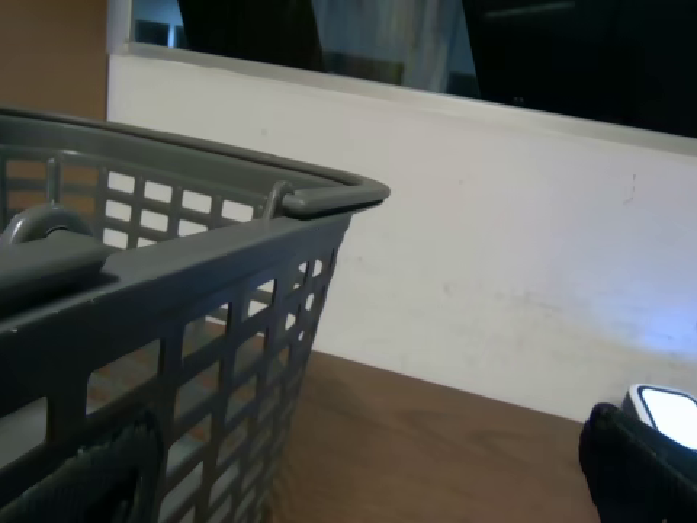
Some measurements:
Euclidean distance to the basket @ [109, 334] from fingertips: 5.2cm
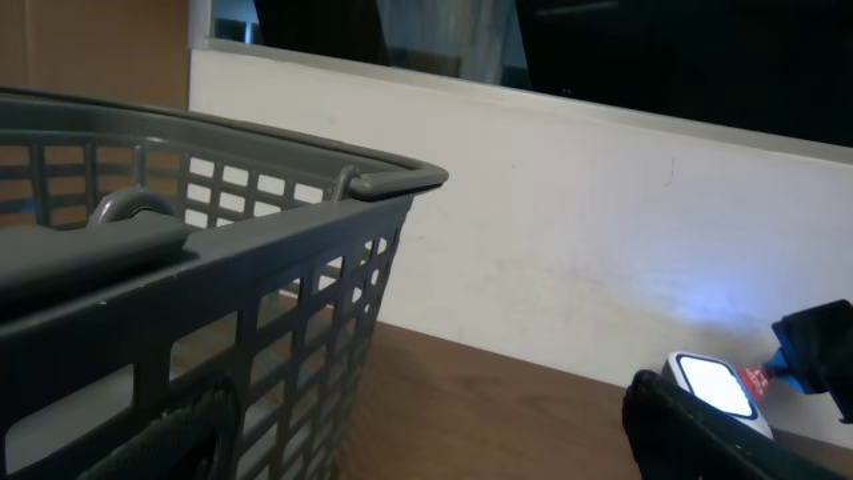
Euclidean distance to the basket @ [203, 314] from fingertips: 5.0cm
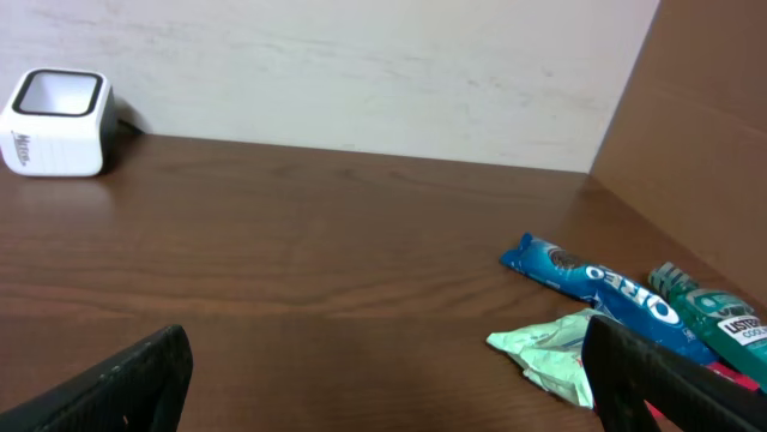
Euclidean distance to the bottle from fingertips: 41.2cm
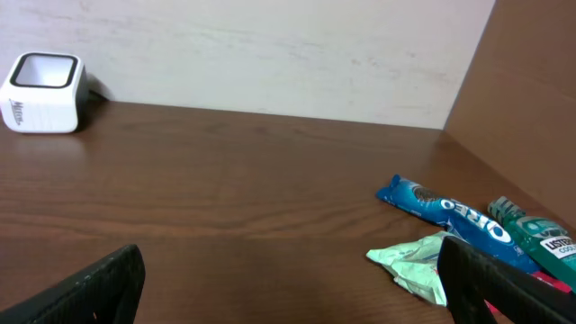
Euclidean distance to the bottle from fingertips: 41.3cm
